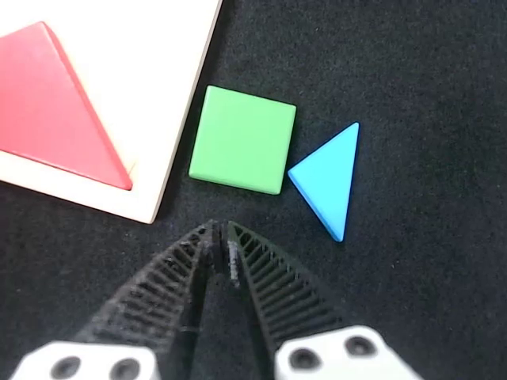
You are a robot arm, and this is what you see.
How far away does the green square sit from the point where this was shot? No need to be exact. I'd estimate 14cm.
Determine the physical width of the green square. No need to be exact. Something like 4cm.
